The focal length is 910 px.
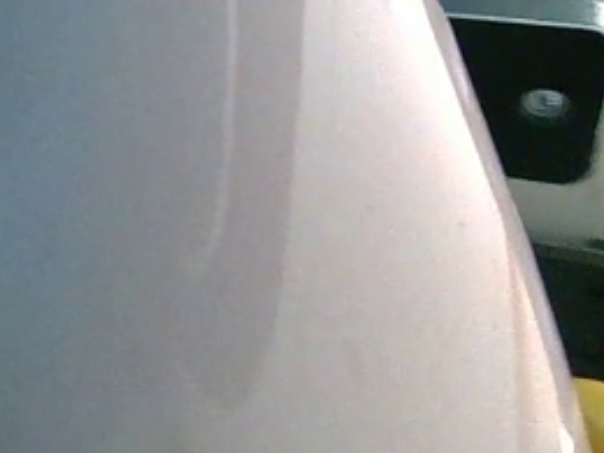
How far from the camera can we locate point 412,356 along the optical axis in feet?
0.208

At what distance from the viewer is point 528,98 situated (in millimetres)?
191

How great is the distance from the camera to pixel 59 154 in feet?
0.200

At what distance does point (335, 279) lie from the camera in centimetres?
6.3

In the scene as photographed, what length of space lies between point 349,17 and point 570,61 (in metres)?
0.115

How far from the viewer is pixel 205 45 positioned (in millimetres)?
68

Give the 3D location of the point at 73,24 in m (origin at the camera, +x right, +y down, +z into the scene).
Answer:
(-0.017, -0.015, 0.067)

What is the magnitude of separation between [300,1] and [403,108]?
0.012 meters

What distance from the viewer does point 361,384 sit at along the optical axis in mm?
60

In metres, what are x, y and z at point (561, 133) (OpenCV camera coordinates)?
(0.052, -0.020, 0.196)

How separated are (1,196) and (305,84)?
0.025 metres

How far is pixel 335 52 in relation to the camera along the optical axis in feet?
0.243

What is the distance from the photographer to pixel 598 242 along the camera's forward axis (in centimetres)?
22.6

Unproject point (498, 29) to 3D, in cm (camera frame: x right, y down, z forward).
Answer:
(3.7, -3.8, 17.9)

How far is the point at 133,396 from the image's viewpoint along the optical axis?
0.055 metres
